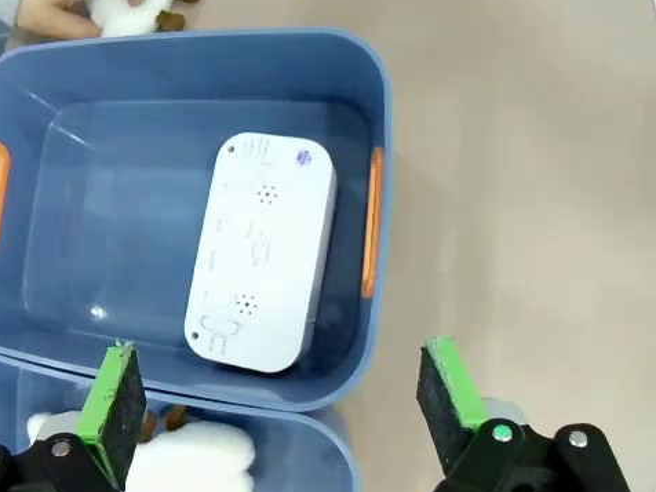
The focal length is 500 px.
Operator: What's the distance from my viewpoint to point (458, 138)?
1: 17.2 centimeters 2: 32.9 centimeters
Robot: 2: 32.9 centimeters
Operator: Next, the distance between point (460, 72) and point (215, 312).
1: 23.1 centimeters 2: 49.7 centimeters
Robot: 1: 23.1 centimeters
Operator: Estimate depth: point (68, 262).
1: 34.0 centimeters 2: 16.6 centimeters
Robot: 1: 34.0 centimeters
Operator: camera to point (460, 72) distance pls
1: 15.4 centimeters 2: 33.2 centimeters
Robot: 2: 33.2 centimeters
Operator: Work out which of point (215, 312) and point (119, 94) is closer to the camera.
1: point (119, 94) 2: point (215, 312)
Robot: 2: point (215, 312)
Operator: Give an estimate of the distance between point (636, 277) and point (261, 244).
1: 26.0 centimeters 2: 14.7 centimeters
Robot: 1: 26.0 centimeters
